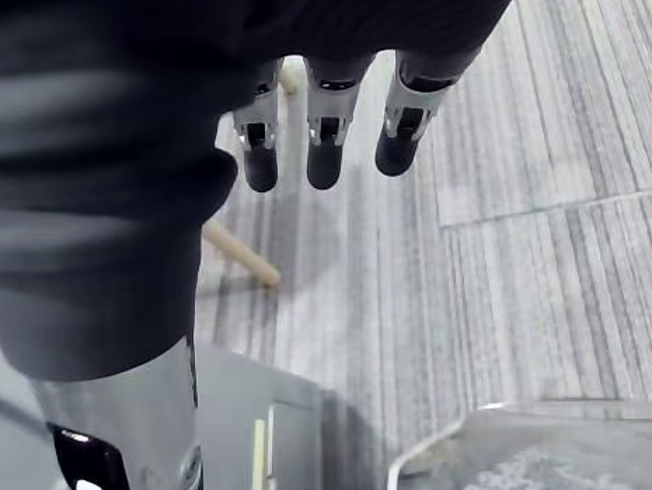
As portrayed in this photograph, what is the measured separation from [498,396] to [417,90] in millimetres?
363

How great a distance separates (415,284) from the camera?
1.613 ft

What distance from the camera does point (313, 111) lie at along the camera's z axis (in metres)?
0.148

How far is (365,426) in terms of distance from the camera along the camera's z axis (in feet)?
1.454

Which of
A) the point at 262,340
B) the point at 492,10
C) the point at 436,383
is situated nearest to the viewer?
the point at 492,10

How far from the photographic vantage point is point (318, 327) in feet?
1.689

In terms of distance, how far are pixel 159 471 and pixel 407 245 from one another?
0.477m

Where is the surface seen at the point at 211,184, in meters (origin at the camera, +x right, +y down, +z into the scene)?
(-0.014, -0.007, 0.050)

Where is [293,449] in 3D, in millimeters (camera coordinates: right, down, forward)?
(-29, 187, 375)

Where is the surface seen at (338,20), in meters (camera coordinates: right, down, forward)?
(0.002, -0.032, 0.064)

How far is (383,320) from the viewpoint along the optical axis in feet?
1.597

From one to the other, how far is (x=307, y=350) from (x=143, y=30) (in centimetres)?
49.2

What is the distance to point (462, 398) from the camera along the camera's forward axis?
1.374ft

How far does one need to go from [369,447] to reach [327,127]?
0.376m

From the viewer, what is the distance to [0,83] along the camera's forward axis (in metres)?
0.035

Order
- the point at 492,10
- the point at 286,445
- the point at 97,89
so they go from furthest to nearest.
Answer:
the point at 286,445 > the point at 492,10 > the point at 97,89

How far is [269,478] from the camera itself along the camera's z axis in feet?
1.086

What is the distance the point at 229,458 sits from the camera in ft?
0.957

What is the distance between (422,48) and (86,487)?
87 millimetres

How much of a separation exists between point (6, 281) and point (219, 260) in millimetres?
606

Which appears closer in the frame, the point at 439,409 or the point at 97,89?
the point at 97,89

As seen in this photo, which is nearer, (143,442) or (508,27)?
(143,442)
